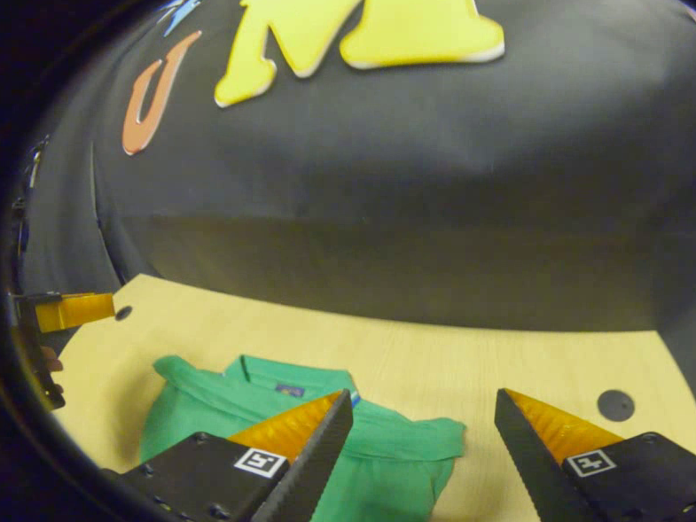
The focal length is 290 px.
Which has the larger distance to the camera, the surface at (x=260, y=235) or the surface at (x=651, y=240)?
the surface at (x=260, y=235)
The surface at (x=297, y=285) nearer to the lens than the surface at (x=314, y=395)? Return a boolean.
false
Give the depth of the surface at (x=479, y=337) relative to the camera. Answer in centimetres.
about 30.9 centimetres
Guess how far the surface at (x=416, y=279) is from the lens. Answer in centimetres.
about 30.0 centimetres
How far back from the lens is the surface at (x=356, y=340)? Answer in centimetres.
about 34.1 centimetres
